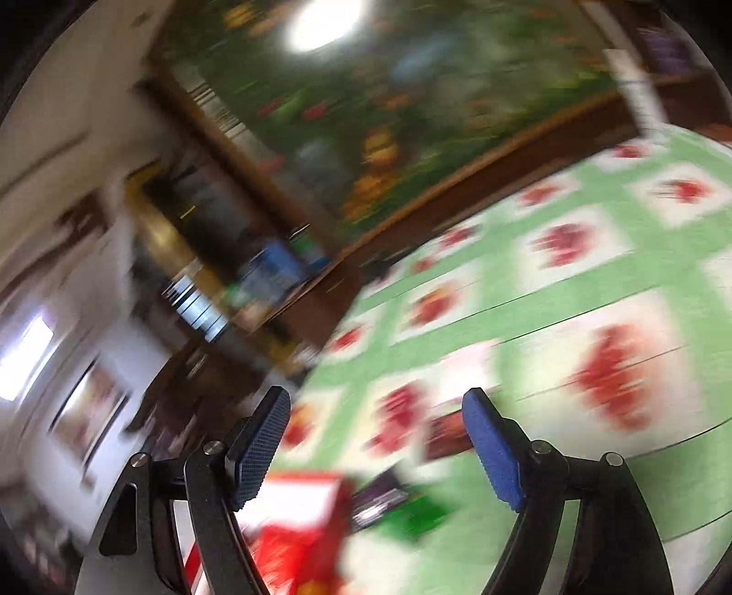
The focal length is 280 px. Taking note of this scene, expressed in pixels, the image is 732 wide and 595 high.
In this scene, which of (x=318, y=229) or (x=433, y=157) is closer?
(x=433, y=157)

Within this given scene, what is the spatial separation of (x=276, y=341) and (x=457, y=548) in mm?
2172

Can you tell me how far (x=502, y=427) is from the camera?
0.268ft

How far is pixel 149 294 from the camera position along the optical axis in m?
2.92

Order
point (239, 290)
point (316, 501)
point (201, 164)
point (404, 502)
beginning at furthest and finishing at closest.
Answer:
point (239, 290) → point (201, 164) → point (316, 501) → point (404, 502)

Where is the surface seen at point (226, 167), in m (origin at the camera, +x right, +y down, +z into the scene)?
(-0.916, -0.920, 1.406)

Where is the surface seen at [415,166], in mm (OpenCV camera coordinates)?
(189, -675, 1145)

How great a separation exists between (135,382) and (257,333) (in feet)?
11.46

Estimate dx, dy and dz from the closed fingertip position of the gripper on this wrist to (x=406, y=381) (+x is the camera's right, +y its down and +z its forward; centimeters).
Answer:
(3.8, 4.1, 19.0)

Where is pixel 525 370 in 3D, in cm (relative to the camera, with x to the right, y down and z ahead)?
(12.9, 4.7, 21.1)

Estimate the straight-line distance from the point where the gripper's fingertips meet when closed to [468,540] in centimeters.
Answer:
13.0

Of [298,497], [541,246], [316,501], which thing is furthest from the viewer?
[541,246]

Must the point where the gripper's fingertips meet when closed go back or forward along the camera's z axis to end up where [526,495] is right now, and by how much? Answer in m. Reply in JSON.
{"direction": "back", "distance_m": 0.076}

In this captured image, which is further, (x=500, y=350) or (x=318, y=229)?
(x=318, y=229)

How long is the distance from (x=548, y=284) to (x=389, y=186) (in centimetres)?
113.3

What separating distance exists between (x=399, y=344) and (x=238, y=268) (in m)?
2.13

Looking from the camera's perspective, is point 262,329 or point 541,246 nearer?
point 541,246

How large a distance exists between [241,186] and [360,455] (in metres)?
1.71

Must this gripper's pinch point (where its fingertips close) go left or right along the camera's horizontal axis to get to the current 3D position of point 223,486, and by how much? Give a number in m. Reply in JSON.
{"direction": "left", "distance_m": 0.043}

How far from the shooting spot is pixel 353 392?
0.38 metres

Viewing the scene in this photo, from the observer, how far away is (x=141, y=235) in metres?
1.82

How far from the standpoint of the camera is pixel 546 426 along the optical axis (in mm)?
161

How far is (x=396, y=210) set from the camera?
129.0 cm

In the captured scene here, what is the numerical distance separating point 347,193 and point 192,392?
3.731ft

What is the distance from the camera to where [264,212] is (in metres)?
1.54

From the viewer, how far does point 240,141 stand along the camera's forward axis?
123.8 centimetres

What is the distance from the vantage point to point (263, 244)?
1791mm
